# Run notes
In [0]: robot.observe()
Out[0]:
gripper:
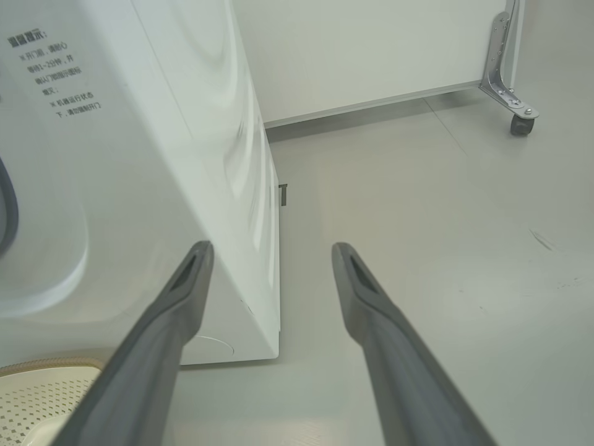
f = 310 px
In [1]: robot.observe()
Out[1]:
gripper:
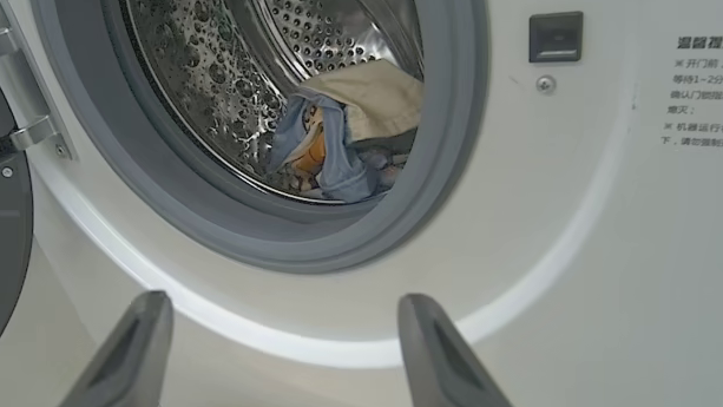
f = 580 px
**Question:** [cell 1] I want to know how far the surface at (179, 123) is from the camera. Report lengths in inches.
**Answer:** approx. 18.5 inches

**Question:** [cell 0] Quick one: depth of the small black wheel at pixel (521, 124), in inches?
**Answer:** approx. 27.4 inches

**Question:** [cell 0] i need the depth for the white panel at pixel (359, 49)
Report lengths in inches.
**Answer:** approx. 26.3 inches

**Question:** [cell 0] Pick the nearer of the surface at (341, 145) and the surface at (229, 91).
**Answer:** the surface at (229, 91)

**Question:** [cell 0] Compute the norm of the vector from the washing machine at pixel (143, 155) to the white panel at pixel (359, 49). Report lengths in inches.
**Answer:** approx. 25.0 inches

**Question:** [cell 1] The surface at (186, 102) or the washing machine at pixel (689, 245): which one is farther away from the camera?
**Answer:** the surface at (186, 102)

